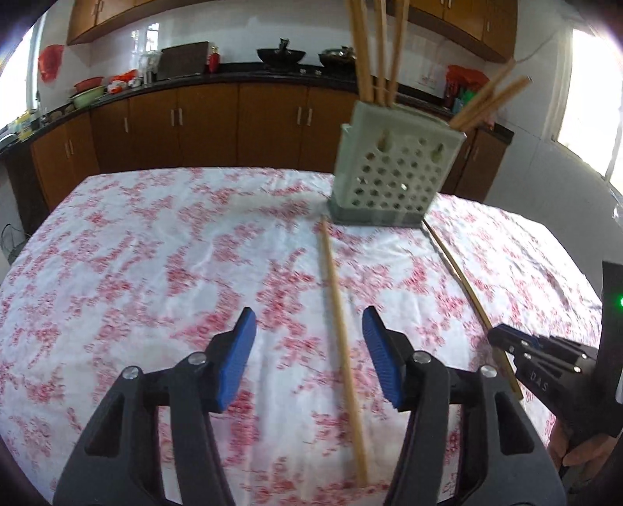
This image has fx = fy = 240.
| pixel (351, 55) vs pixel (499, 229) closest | Pixel (499, 229). |
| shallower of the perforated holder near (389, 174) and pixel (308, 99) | The perforated holder near (389, 174). |
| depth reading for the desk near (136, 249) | 19.9cm. |
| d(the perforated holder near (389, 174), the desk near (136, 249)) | 27.6cm. |
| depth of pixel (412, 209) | 27.2cm. |
